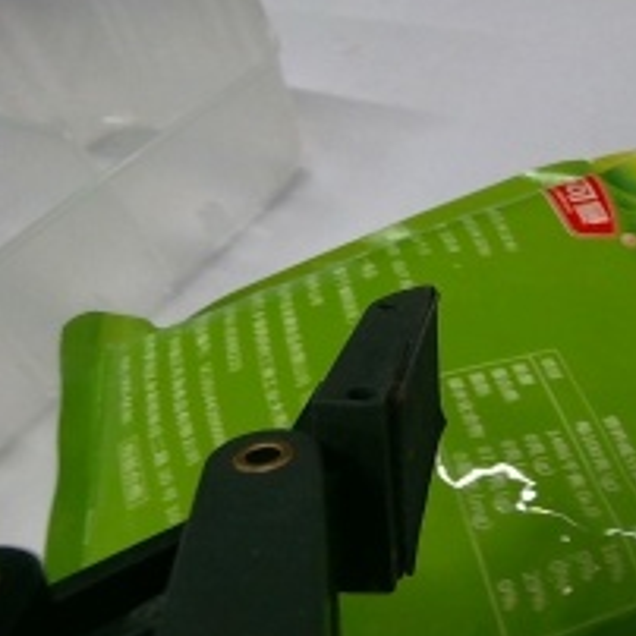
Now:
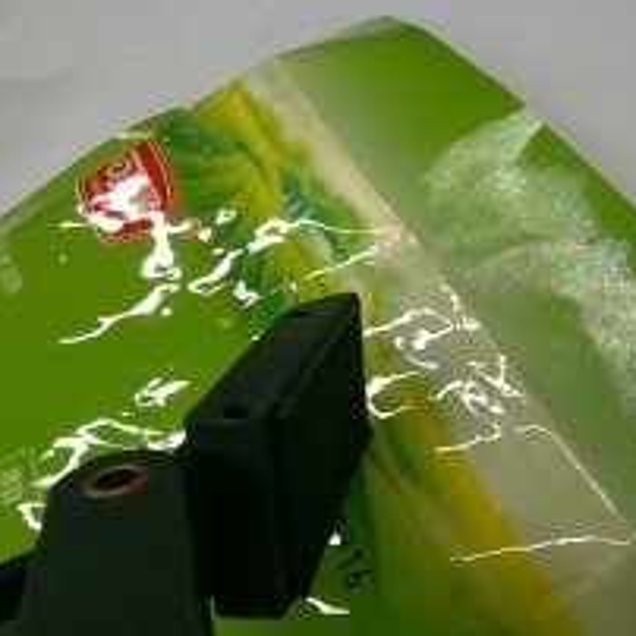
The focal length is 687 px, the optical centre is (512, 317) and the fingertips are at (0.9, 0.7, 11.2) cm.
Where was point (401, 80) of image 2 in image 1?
out of view
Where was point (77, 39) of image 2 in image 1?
[426, 87]
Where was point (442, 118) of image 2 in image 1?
out of view
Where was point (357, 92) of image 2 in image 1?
out of view
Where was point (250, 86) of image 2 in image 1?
out of view
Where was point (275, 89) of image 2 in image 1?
out of view
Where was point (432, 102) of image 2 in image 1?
out of view
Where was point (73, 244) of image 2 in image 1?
[550, 230]
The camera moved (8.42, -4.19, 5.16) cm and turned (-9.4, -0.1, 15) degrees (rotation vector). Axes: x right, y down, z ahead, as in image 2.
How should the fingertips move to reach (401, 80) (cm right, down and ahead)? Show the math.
In image 1: out of view, so can't triangulate
Depth by eye ≈ 14.5 cm
Right of the camera = (x − centre x) × depth / focal length = (401 − 512) × 14.5 / 687 = -2.3 cm
Down from the camera = (y − centre y) × depth / focal length = (80 − 317) × 14.5 / 687 = -5.0 cm
From the fingertips = (right, down, depth) − fingertips = (-2.3, -5.0, 14.5) − (0.9, 0.7, 11.2) = (-3.2, -5.7, 3.3) cm
Is that point where the fingertips would close? no
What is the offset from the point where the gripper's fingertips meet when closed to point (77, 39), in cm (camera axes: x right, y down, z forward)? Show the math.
In image 1: (426, 87)
Lens distortion: small
Corrected for the turn = (426, 87) rotated by (9.4, 0.1, -15) degrees = (345, -12)
Shift in x = 345 − 77 = 268 px
Pixels from centre = 345 − 512 = -167 px
Depth = (focal length × move right − pixels from centre × move ahead) / shift = (687 × 8.42 − (-167) × 5.16) / 268 = (5784.54 − (-861.72)) / 268 = 6646.26 / 268 = 24.8 cm
Right of the camera ≈ -15.9 cm
Down from the camera ≈ -10.2 cm
From the fingertips = (right, down, depth) − fingertips = (-15.9, -10.2, 24.8) − (0.9, 0.7, 11.2) = (-16.8, -10.9, 13.6) cm
Is that point where the fingertips would close? no
